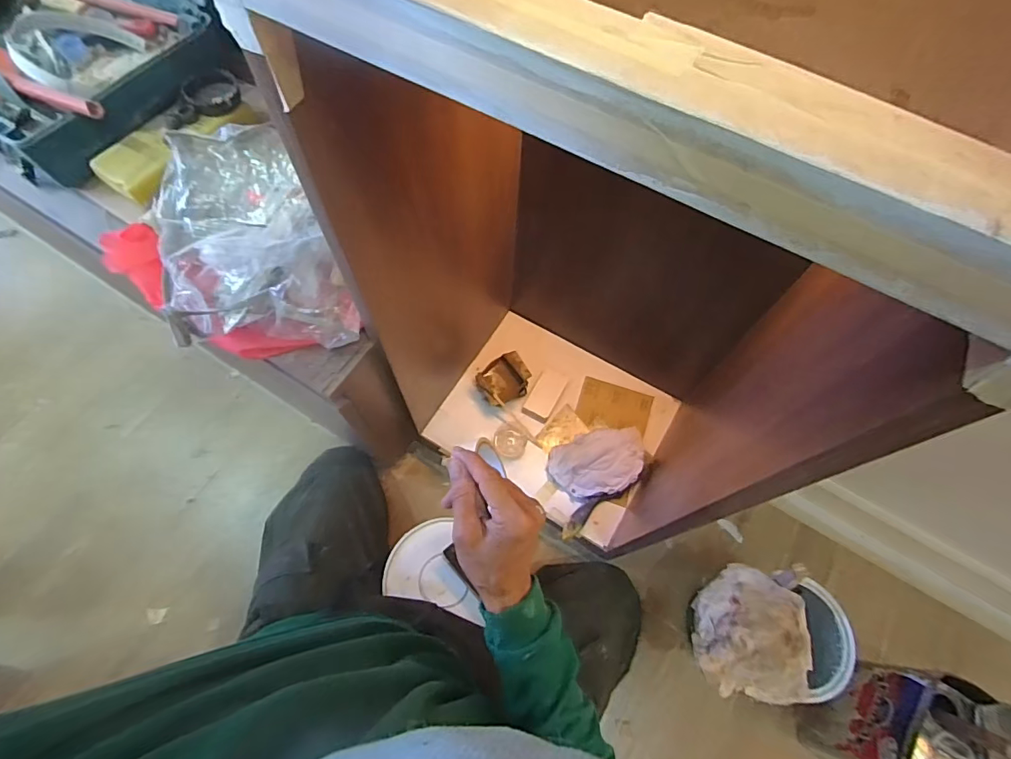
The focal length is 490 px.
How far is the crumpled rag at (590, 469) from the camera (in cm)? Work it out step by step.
Edges: (546, 476), (646, 452)
Actual span ≈ 18.4 cm
Span in the image = sqrt((646 - 546)^2 + (476 - 452)^2) = 103 px
Depth = focal length * actual span / span in the image = 490 * 18.4 / 103 = 87.5 cm
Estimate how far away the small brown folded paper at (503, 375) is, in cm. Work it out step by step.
Edges: (481, 395), (527, 366)
Actual span ≈ 10.3 cm
Span in the image = sqrt((527 - 481)^2 + (395 - 366)^2) = 54 px
Depth = focal length * actual span / span in the image = 490 * 10.3 / 54 = 93.5 cm
